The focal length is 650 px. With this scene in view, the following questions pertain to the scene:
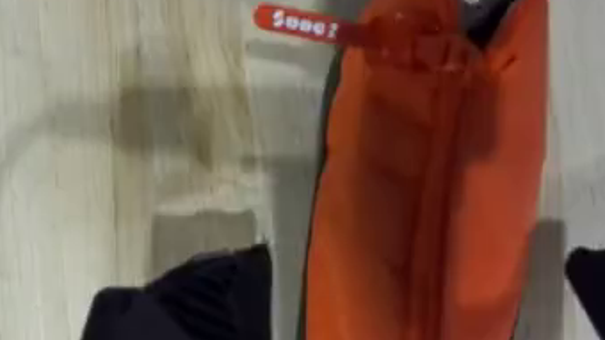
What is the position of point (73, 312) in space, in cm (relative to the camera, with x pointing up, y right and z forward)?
(-6.5, -10.4, 28.8)

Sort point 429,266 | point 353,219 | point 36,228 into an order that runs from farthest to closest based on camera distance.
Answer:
point 36,228 > point 353,219 > point 429,266

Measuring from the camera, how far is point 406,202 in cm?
20.6

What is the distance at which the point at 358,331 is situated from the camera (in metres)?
0.219

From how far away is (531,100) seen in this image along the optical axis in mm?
226

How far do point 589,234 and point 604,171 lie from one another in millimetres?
28

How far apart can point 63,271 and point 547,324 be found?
0.220 meters

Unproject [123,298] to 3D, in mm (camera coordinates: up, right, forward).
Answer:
(-32, -44, 156)

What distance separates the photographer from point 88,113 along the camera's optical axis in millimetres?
292

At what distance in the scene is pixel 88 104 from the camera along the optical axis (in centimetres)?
29.3

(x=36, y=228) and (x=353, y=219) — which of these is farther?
(x=36, y=228)

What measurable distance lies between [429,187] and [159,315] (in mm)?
95

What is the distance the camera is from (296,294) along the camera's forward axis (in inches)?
11.40

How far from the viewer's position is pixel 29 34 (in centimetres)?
29.4

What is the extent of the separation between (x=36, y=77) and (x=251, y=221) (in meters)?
0.118

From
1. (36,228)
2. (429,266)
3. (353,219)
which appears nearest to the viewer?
(429,266)

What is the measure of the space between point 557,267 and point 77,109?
22.8 cm

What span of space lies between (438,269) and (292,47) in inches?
5.37

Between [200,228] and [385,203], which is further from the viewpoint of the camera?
[200,228]

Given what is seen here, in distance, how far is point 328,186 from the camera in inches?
9.02

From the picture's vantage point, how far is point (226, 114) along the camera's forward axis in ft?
0.963

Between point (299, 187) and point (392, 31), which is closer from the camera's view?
point (392, 31)

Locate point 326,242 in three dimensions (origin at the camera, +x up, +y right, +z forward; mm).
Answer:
(-26, 8, 229)
